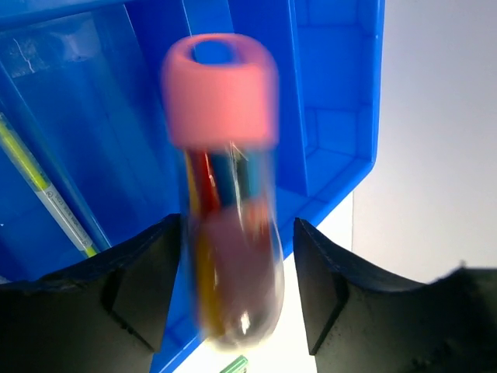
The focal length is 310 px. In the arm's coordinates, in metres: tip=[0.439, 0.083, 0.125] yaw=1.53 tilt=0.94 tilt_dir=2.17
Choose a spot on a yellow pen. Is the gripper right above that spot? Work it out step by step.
Yellow pen: at (12, 145)
Spot straight below the gripper: (236, 223)
Error right in the image ≈ -0.064 m
Error up in the image ≈ 0.034 m
Image right, in the arm's axes = (cos(yaw), sin(yaw)) = (cos(1.53), sin(1.53)) = (0.041, 0.999)
Image up, in the arm's axes = (-sin(yaw), cos(yaw)) = (-0.999, 0.041)
Move = error right × image right + error up × image up = -0.064 × (0.041, 0.999) + 0.034 × (-0.999, 0.041) = (-0.037, -0.063) m
Goal = tip + move = (0.439, 0.083) + (-0.037, -0.063) = (0.402, 0.020) m
Length of the move = √((-0.037)² + (-0.063)²) = 0.073 m
Lined up (within 0.02 m)? 0.073 ≥ 0.02, so no
